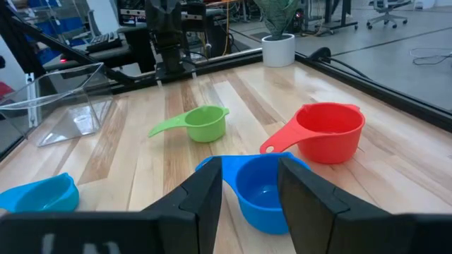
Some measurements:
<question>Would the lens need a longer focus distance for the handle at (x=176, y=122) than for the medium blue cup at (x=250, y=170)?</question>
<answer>yes</answer>
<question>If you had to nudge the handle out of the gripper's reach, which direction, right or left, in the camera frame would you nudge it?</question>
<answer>left</answer>
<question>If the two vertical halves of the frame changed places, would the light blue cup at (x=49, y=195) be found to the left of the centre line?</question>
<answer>no</answer>
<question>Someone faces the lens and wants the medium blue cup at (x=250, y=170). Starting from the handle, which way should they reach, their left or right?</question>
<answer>left</answer>
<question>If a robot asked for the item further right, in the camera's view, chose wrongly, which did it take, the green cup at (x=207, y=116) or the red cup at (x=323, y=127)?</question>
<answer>the green cup</answer>
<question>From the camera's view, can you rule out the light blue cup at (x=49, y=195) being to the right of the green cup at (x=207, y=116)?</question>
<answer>yes</answer>
